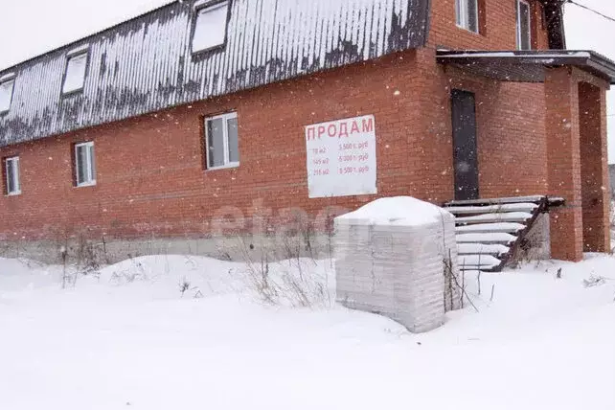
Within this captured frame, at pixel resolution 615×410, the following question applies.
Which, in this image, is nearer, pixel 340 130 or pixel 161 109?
pixel 340 130

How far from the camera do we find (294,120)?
9.99 m

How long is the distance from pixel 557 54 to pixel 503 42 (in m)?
3.17

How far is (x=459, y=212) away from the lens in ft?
28.1

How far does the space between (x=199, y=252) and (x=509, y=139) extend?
22.5 ft

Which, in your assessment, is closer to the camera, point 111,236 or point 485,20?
point 485,20

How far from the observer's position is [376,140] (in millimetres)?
9002

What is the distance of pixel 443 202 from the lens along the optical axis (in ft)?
29.3

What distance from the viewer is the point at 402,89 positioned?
8.64 meters

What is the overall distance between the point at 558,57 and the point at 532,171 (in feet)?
14.0

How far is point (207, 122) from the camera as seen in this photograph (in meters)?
11.8

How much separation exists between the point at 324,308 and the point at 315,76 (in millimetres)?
5659

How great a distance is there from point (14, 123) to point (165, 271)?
8748 millimetres

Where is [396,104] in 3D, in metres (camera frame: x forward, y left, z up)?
(8.73, -1.40, 1.59)

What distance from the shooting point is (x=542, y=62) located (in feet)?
27.3

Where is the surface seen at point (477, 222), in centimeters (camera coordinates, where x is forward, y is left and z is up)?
(824, -256, -27)

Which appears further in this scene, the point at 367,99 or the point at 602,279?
the point at 367,99

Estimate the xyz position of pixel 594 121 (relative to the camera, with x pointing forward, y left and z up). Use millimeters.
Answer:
(10371, -5357, 1561)

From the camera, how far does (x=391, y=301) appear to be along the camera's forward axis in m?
4.67

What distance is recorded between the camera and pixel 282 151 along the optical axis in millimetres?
10218

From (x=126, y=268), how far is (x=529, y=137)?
343 inches

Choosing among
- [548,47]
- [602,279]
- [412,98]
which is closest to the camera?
[602,279]

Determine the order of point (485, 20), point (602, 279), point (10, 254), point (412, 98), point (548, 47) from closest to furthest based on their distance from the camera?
1. point (602, 279)
2. point (412, 98)
3. point (485, 20)
4. point (548, 47)
5. point (10, 254)
